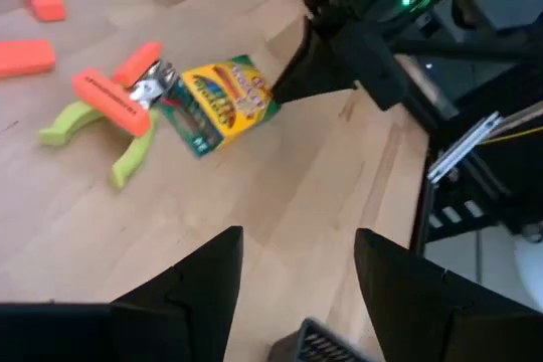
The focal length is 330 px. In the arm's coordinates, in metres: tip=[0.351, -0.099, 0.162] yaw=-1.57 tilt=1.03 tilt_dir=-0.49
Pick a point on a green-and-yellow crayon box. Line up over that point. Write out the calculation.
Green-and-yellow crayon box: pixel (218, 101)
Where the gripper would land: (134, 305)
Gap right in the image ≈ 0.032 m
Gap up in the image ≈ 0.182 m
Image right, in the arm's axes = (cos(yaw), sin(yaw)) = (cos(-1.57), sin(-1.57)) = (0.001, -1.000)
Image up, in the arm's axes = (-sin(yaw), cos(yaw)) = (1.000, 0.001)
Move = gap right × image right + gap up × image up = 0.032 × (0.001, -1.000) + 0.182 × (1.000, 0.001) = (0.182, -0.032) m
New position = tip + move = (0.351, -0.099) + (0.182, -0.032) = (0.533, -0.131) m
Length of the move = √(0.182² + (-0.032)²) = 0.185 m
Lined up to begin with (within 0.02 m)? 0.185 ≥ 0.02, so no
